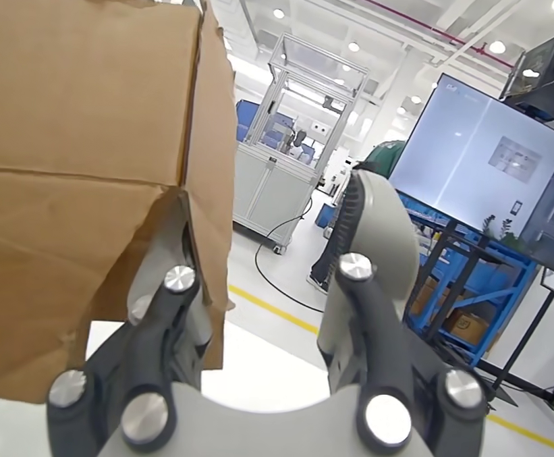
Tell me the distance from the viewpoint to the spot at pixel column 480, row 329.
2.90m
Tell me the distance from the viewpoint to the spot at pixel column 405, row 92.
5.45m
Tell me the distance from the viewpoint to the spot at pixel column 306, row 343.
2.03m
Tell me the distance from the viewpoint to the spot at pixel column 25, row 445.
0.27m
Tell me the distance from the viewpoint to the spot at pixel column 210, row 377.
0.44m
